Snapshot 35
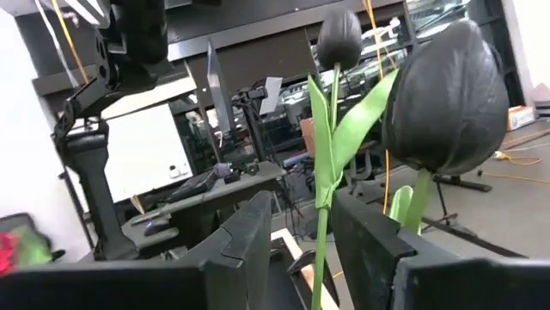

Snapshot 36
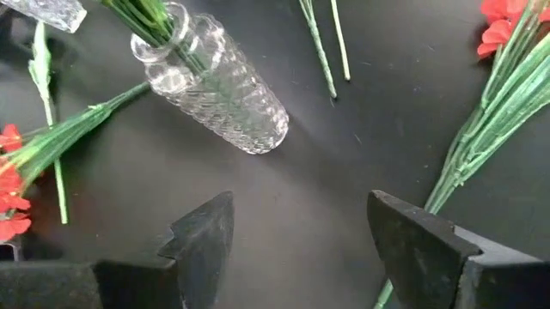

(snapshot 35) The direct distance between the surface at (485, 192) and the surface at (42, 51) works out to 4.75 m.
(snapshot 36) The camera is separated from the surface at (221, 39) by 0.15 m.
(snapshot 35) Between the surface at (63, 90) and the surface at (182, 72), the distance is 1.31 m.
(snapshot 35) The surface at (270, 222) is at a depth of 0.09 m.
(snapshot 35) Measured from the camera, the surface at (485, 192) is 2.47 m away.
